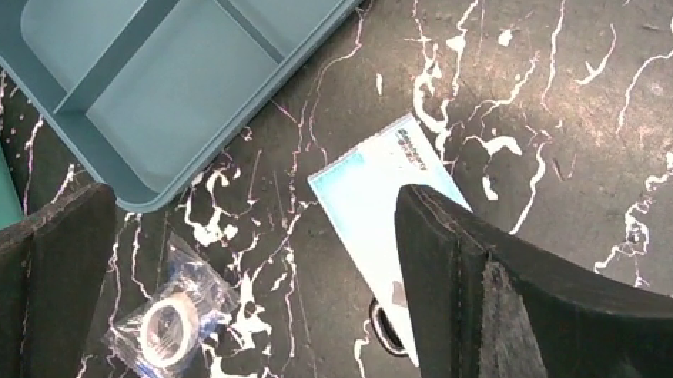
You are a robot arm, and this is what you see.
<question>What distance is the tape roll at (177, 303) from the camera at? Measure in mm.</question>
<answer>About 287 mm.</answer>
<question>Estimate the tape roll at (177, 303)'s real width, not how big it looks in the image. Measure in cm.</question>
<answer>About 3.0 cm.</answer>
